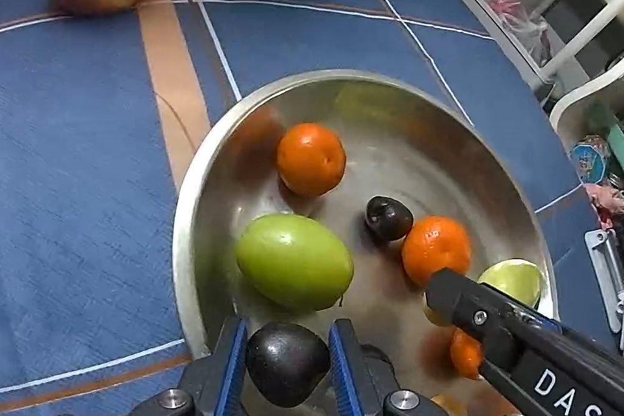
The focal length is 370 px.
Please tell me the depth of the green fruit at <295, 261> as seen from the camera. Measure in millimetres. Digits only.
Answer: 147
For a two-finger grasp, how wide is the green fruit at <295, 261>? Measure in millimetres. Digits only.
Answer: 49
